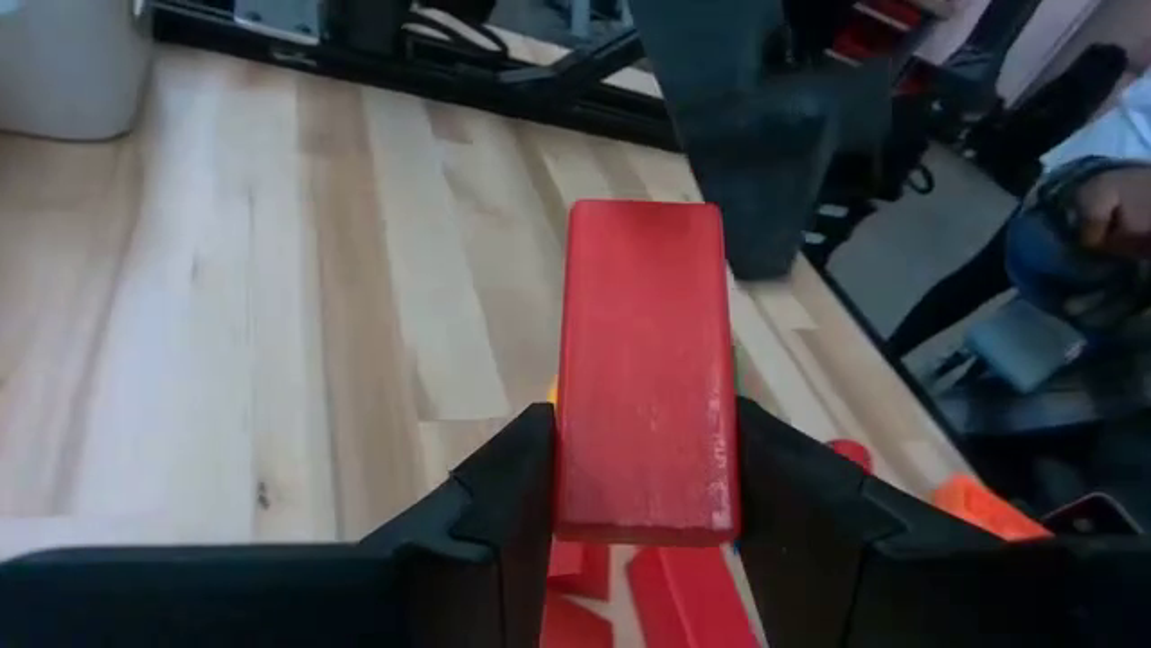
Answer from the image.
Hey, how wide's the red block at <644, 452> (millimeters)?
28 mm
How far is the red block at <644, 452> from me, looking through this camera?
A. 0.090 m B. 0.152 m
A
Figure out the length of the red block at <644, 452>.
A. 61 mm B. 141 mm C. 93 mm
A
